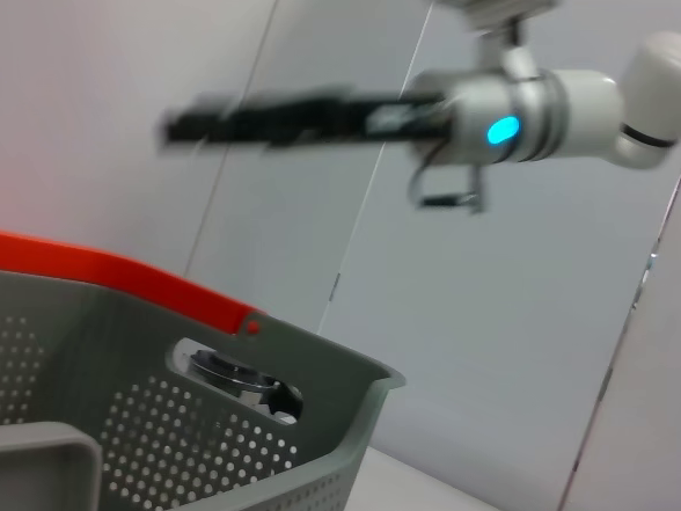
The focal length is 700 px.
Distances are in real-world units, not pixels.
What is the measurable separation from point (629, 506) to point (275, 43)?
2.195ft

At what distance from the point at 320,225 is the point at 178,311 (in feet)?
1.34

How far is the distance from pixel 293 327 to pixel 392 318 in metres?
0.51

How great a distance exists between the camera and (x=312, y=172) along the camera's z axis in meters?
0.83

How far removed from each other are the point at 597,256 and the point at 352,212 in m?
0.32

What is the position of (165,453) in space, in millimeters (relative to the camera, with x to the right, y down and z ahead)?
(-123, 139, 497)

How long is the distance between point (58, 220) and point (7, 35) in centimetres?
13.6

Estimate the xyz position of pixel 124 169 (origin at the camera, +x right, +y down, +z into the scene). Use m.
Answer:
(-0.170, -0.067, 0.558)

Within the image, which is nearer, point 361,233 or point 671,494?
point 671,494

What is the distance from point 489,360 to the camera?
92.0 cm

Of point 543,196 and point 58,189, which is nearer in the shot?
point 58,189

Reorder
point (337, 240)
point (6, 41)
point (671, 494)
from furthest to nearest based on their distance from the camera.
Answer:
point (337, 240) → point (671, 494) → point (6, 41)

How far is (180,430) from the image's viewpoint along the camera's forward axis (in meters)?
0.49

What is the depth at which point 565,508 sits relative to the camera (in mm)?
874

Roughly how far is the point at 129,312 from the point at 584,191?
1.976 ft

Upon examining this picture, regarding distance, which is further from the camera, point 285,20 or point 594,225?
point 594,225

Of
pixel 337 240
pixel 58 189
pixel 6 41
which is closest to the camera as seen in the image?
pixel 6 41

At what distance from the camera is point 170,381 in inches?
19.86

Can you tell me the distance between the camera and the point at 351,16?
31.10 inches

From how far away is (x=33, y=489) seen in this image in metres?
0.17

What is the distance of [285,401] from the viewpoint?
624 millimetres

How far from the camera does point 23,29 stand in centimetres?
44.2

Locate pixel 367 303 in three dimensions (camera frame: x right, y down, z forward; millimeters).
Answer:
(38, 67, 989)
